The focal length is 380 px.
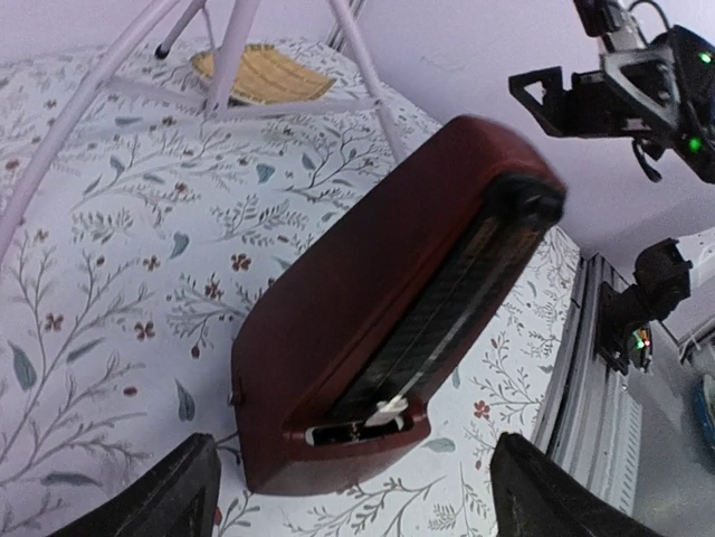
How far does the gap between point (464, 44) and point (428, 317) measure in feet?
2.36

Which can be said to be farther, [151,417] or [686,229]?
[686,229]

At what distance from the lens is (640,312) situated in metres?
0.43

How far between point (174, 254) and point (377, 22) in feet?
2.36

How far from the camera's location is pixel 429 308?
0.12 m

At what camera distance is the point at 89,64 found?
36.2 cm

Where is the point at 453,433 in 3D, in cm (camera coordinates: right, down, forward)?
(7.4, 12.8, 26.2)

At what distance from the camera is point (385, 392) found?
151 mm

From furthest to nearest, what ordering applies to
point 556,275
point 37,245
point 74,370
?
point 556,275
point 37,245
point 74,370

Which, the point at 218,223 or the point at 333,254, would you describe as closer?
the point at 333,254

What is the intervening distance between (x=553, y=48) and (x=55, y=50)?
2.619ft

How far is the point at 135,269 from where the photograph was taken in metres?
0.24

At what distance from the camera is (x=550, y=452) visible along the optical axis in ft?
0.94

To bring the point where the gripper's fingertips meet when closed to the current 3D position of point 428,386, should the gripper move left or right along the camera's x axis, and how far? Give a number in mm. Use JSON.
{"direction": "right", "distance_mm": 34}

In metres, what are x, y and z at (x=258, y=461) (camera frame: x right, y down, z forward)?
(-0.048, 0.099, 0.170)

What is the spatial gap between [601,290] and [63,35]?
2.928 feet

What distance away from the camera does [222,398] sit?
8.29 inches

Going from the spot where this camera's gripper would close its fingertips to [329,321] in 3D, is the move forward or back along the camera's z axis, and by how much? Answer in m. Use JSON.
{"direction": "forward", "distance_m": 0.040}

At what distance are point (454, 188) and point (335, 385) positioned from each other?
0.09 meters

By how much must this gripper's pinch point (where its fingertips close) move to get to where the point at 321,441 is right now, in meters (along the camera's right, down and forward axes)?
(-0.015, 0.028, 0.066)

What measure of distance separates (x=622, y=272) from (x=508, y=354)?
50.1 cm

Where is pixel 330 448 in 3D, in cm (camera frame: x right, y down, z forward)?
(-1.1, 8.2, 15.7)

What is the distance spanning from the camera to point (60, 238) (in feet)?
0.72

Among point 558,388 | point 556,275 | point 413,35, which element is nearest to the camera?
point 558,388

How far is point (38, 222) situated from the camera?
0.22 meters

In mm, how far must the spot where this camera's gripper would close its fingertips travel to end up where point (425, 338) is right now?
49

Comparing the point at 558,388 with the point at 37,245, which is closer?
the point at 37,245
